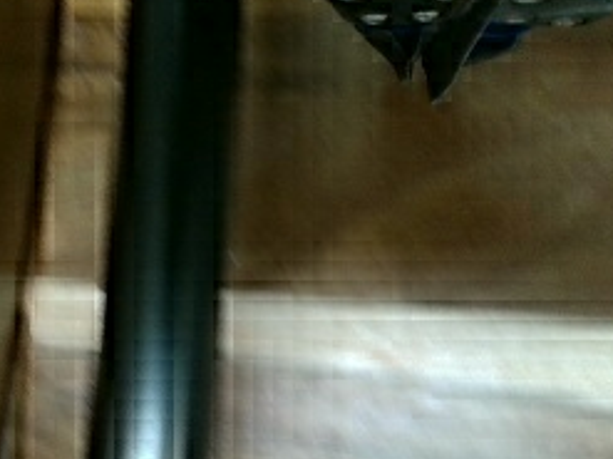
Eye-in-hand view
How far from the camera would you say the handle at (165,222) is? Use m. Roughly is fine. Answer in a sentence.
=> The handle at (165,222) lies at roughly 0.13m from the camera.
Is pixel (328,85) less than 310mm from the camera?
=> yes
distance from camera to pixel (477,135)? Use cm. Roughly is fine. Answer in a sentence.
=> Pixel (477,135) lies at roughly 20cm from the camera.
